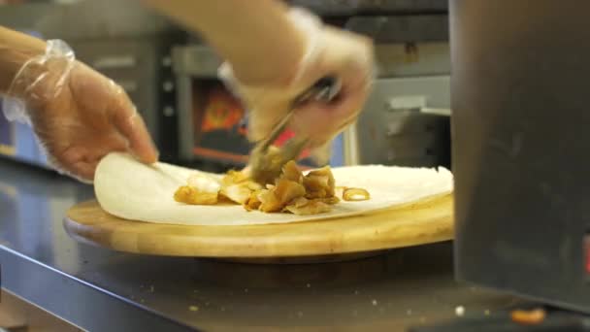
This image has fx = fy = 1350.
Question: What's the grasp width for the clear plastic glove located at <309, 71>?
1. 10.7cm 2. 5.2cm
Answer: 1.

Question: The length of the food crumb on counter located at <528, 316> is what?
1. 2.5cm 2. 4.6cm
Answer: 1.

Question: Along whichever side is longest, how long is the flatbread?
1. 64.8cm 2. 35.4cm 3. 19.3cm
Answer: 2.

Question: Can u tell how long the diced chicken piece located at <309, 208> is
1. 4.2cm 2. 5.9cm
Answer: 1.

